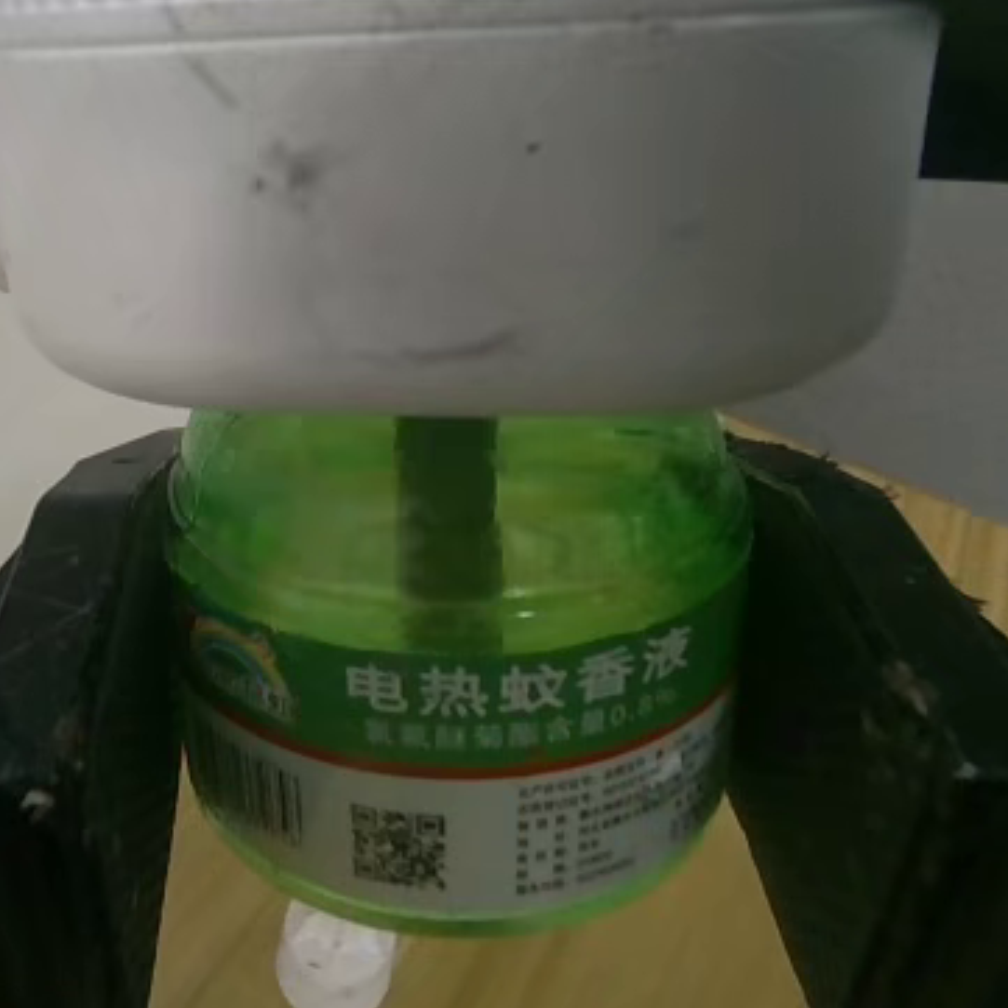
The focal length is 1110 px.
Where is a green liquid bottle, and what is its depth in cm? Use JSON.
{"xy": [456, 665], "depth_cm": 6.3}
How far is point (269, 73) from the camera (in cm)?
5.0
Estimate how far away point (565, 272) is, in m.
0.05
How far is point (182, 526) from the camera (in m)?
0.07
